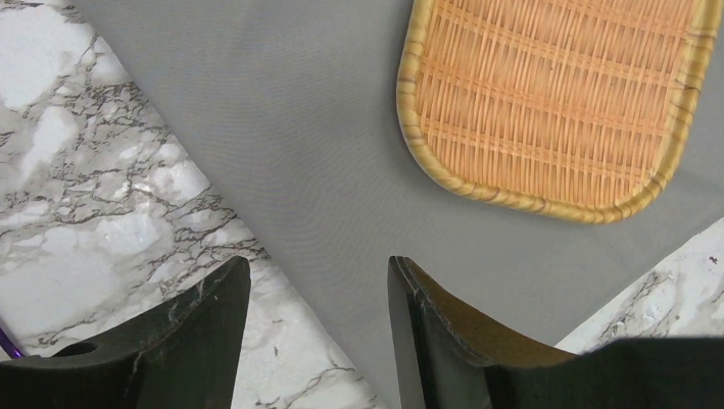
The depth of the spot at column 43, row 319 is 0.233 m.
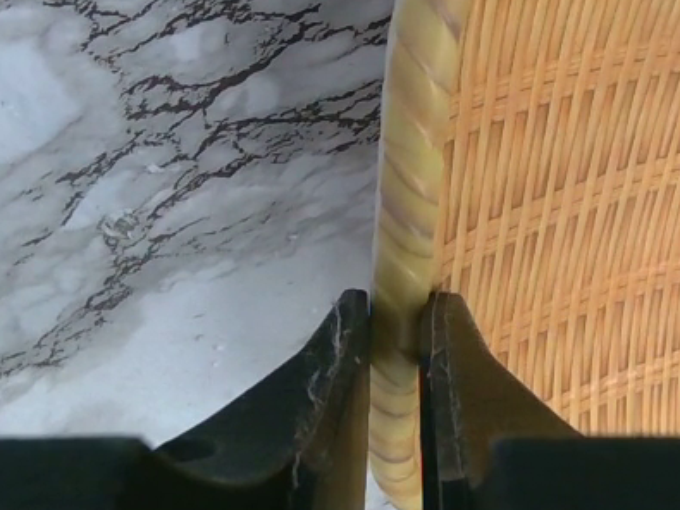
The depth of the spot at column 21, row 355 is 0.176 m.
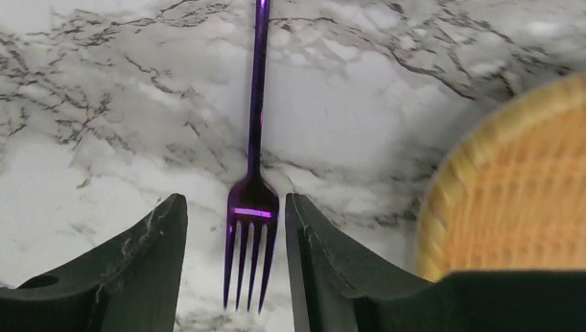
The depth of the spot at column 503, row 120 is 0.141 m.
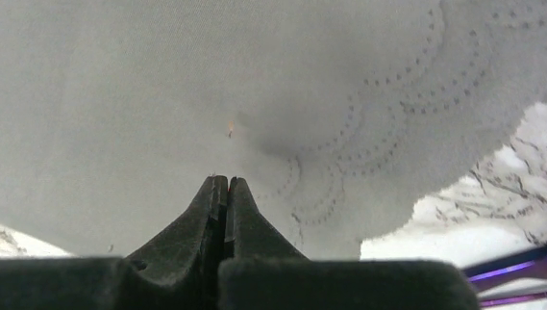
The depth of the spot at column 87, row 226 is 0.210 m.
